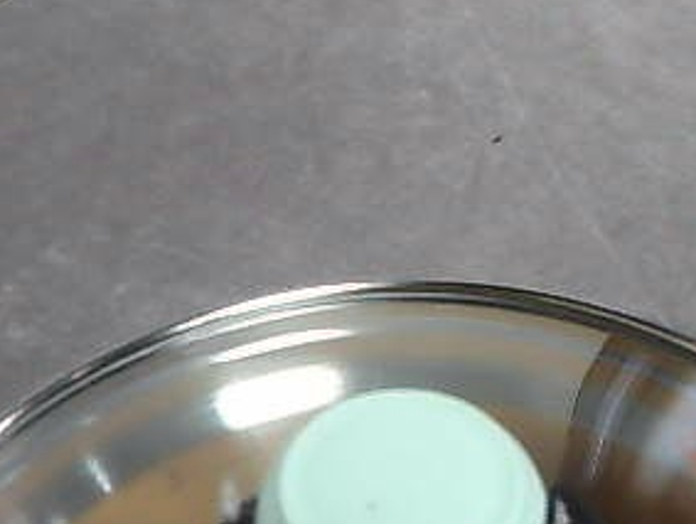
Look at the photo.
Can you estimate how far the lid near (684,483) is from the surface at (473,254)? 26.3 cm.
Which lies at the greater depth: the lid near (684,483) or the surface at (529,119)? The surface at (529,119).
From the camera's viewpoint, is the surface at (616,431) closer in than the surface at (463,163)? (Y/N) Y.
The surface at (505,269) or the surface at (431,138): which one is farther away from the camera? The surface at (431,138).
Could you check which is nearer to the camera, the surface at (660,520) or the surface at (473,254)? The surface at (660,520).
